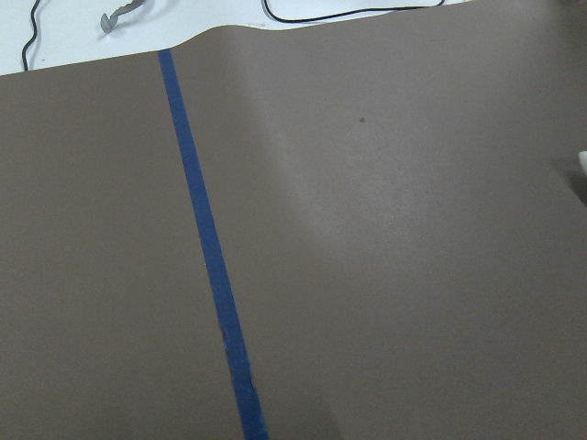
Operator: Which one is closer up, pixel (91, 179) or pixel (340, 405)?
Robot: Pixel (340, 405) sits closer.
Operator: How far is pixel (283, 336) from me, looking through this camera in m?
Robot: Pixel (283, 336) sits about 0.215 metres away.
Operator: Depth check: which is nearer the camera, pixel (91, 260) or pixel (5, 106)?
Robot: Pixel (91, 260) is closest.
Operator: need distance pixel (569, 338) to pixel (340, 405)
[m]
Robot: Roughly 0.124 metres in a straight line.
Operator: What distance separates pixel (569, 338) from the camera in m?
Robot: About 0.218 metres from the camera.
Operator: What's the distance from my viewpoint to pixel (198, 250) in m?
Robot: Roughly 0.241 metres.
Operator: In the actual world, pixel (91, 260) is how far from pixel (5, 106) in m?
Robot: Best guess: 0.150 metres.
